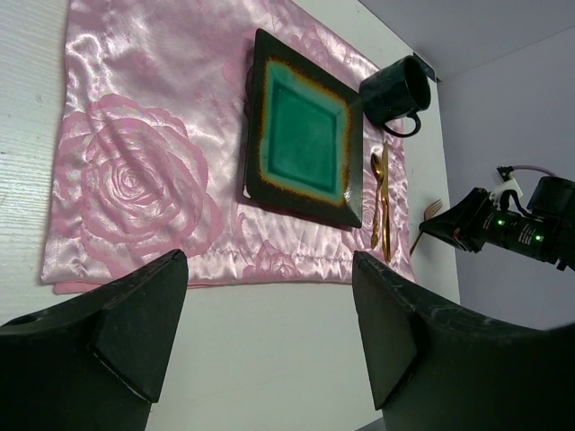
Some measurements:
Need the farther of the surface at x=135, y=382 and the surface at x=307, y=372 from the camera. Answer in a sentence.
Looking at the surface at x=135, y=382 and the surface at x=307, y=372, the one further back is the surface at x=307, y=372.

Measure how far the surface at x=307, y=372 and the surface at x=135, y=382 are from each other. Use millimetres. Answer in a sentence.
The 3D distance between the surface at x=307, y=372 and the surface at x=135, y=382 comes to 362 millimetres.

Please give distance of the surface at x=324, y=232 from the surface at x=231, y=118. Use millimetres. Answer in a sentence.
The surface at x=324, y=232 and the surface at x=231, y=118 are 187 millimetres apart.

i need the depth for the surface at x=71, y=145
Use millimetres. Tell me briefly.
The depth of the surface at x=71, y=145 is 277 millimetres.

Is the camera more than 600 millimetres away from the surface at x=231, y=118?
No

I'd like the distance from the camera to the surface at x=508, y=71. Use millimetres. Answer in a sentence.
The camera is separated from the surface at x=508, y=71 by 783 millimetres.

